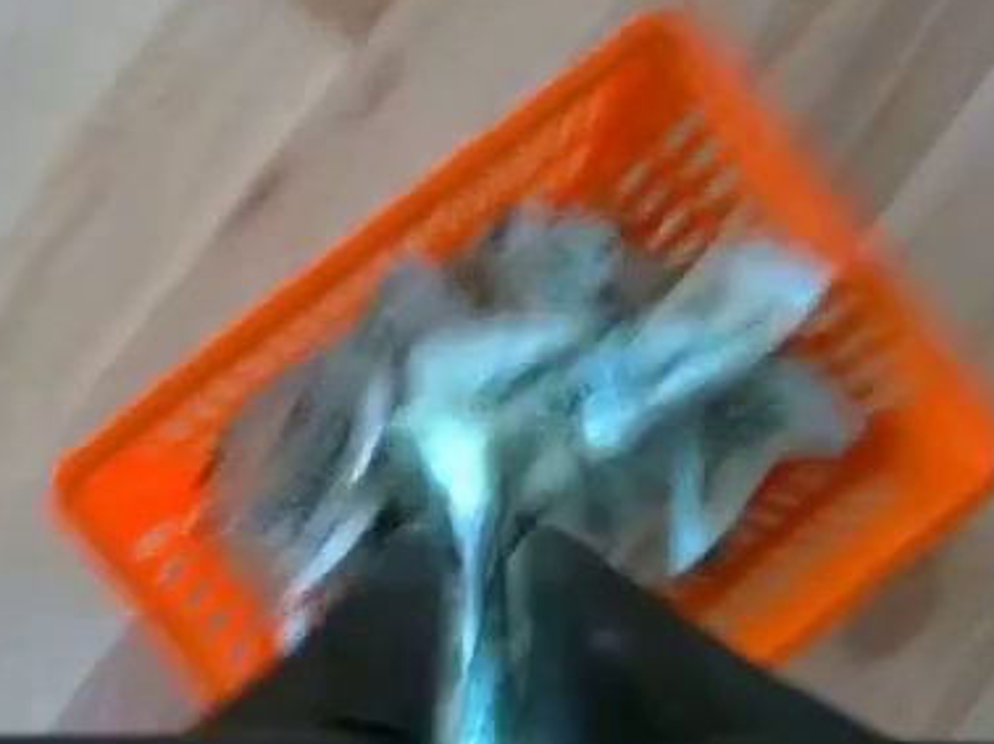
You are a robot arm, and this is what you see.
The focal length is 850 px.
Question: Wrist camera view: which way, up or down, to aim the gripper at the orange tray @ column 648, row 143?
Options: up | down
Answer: up

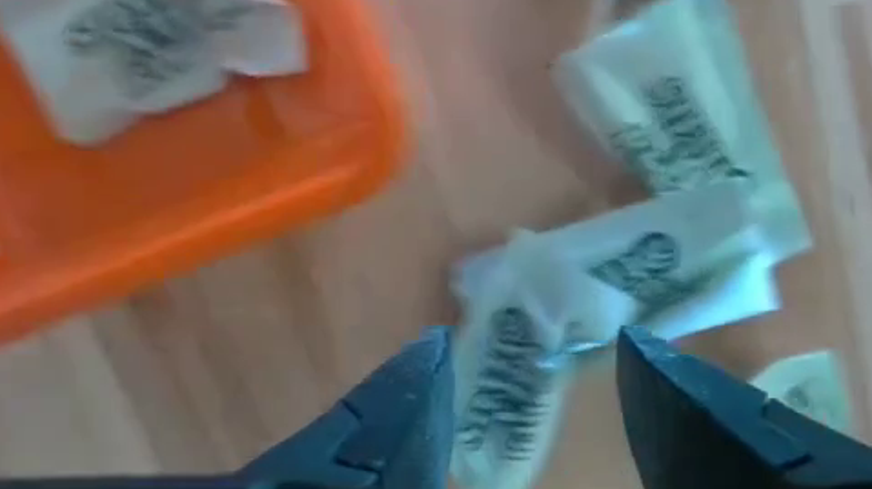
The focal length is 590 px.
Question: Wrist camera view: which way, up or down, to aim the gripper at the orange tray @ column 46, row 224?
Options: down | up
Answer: up

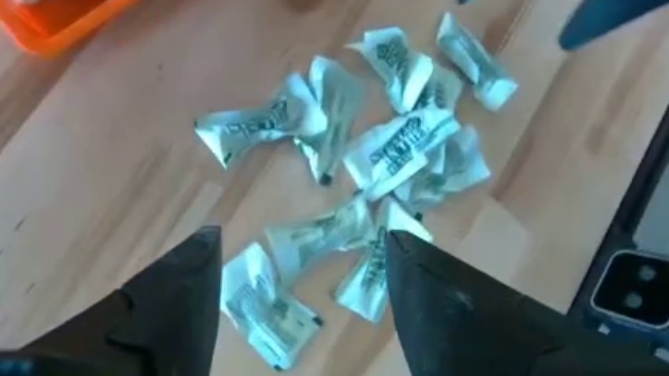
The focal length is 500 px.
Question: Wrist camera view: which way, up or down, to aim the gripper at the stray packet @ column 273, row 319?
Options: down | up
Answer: down

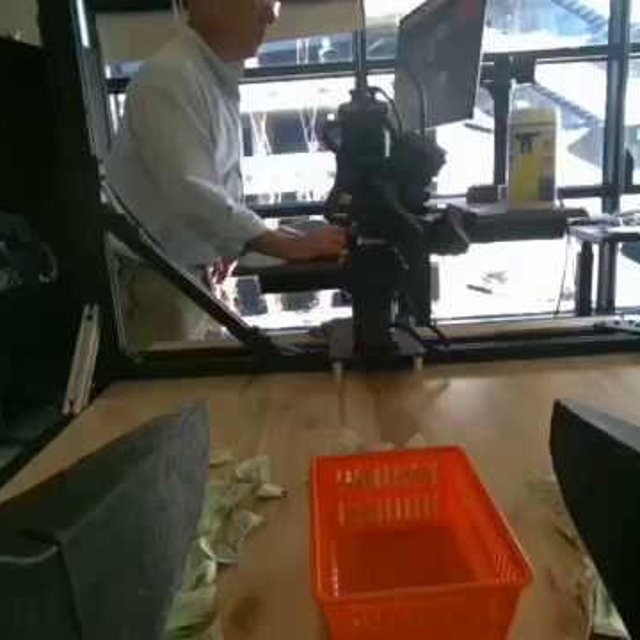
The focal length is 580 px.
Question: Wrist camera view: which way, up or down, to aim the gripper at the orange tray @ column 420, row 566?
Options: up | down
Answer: down

